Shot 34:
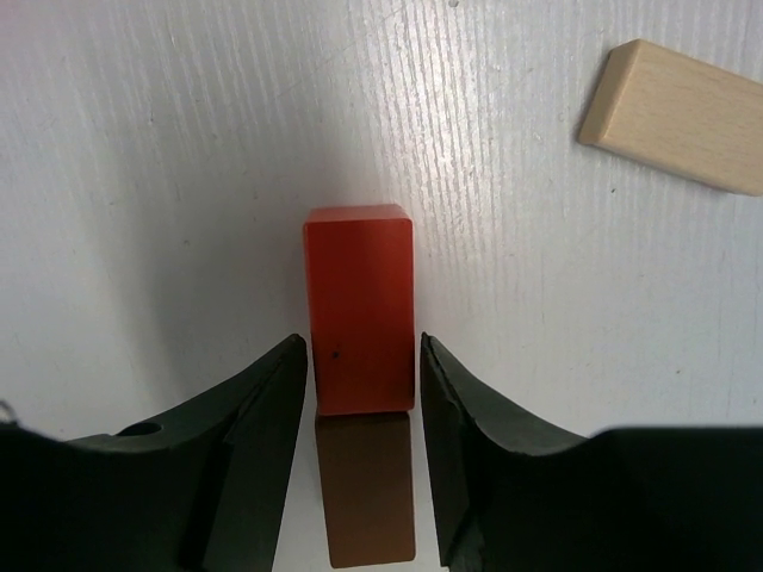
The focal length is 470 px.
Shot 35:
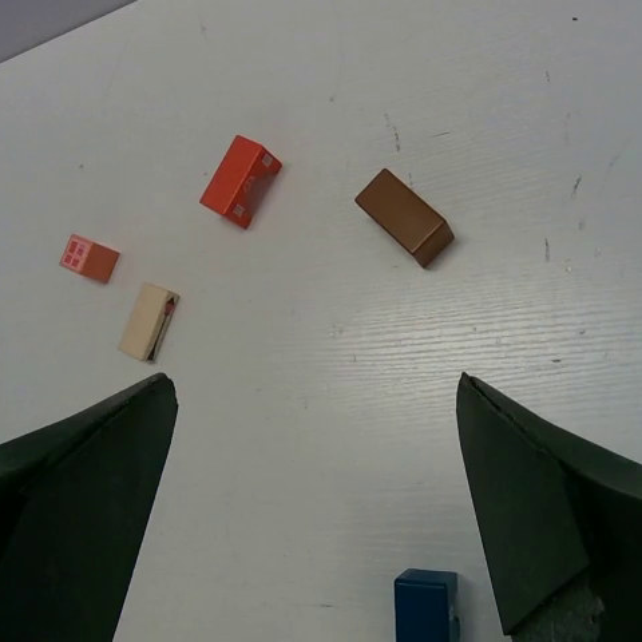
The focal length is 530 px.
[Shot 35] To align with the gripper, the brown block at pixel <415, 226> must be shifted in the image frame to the left.
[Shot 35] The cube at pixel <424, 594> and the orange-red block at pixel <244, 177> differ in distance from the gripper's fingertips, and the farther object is the orange-red block.
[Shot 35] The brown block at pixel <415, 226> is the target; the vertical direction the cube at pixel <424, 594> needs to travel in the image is up.
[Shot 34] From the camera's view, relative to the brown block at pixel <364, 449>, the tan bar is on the right.
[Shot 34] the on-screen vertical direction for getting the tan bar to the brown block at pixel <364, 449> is down
